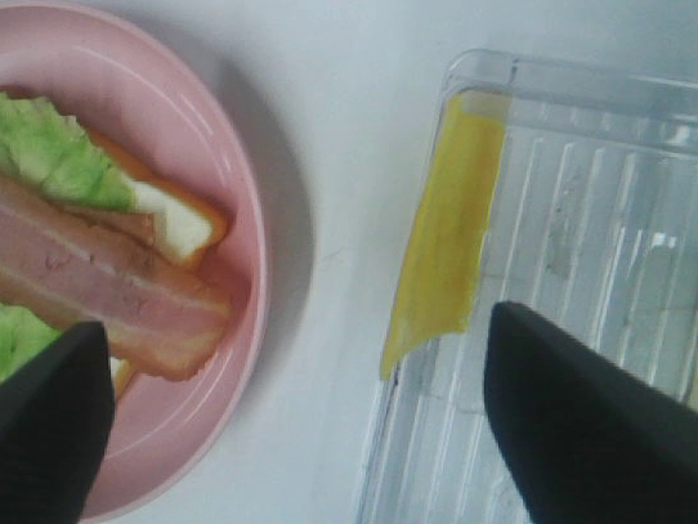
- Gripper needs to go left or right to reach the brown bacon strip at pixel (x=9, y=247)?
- Left
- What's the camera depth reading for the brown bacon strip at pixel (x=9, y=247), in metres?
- 0.255 meters
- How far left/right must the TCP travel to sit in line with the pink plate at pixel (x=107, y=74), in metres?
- Left: 0.073 meters
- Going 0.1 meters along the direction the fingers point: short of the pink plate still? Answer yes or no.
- Yes
